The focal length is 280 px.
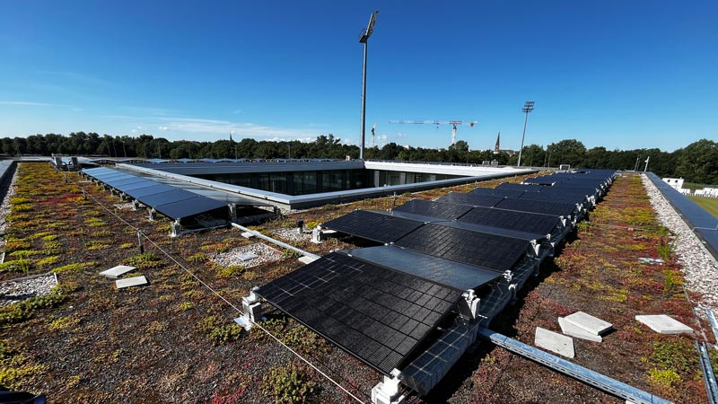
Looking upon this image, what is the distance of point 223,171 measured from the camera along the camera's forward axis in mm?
38469

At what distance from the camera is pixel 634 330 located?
20.8 feet

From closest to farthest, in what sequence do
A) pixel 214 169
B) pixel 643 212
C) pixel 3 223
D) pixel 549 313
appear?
pixel 549 313
pixel 3 223
pixel 643 212
pixel 214 169

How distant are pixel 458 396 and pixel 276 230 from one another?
10.7 meters

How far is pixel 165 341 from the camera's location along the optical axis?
19.4 ft

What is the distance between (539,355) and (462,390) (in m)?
1.78

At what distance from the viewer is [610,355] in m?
5.65

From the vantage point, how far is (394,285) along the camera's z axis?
614 centimetres

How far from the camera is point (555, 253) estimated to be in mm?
10898

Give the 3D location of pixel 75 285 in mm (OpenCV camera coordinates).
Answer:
(-8235, 2440, 8031)

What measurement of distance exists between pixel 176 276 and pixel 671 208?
93.1 ft

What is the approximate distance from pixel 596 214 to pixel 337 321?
65.6 ft

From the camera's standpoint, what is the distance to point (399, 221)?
11328 millimetres

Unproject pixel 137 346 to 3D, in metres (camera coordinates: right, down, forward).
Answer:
(-4.61, 3.02, 5.76)

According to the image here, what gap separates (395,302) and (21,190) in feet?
113

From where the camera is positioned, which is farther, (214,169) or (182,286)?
(214,169)

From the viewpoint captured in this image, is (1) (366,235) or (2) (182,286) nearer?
(2) (182,286)

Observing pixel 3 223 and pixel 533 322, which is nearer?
pixel 533 322

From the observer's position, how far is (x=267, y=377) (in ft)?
16.6

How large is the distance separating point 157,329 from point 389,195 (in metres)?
18.6

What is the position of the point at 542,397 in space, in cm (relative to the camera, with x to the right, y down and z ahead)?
(315, 335, 474)

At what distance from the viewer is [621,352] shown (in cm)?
572

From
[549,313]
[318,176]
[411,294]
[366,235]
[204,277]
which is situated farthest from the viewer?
[318,176]
